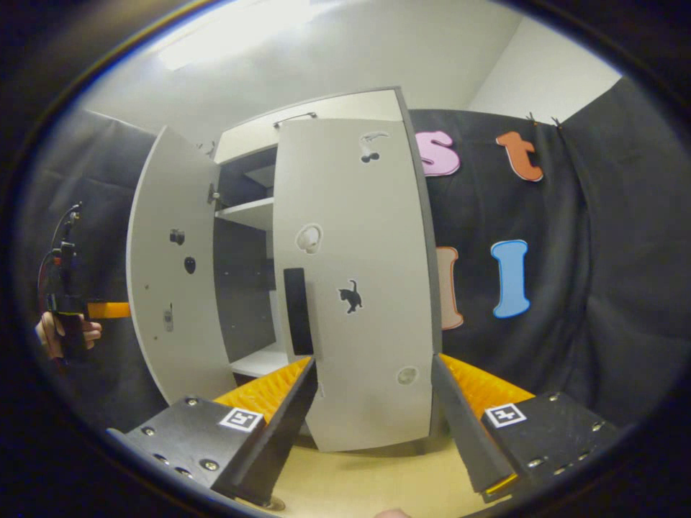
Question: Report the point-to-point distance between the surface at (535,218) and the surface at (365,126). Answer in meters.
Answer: 0.744 m

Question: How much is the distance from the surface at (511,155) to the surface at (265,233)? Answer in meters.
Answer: 1.043 m

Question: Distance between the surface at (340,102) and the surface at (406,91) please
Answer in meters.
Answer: 2.004 m

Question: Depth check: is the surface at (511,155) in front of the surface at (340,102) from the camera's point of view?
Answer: no

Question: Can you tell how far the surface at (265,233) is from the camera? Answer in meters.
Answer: 0.819 m

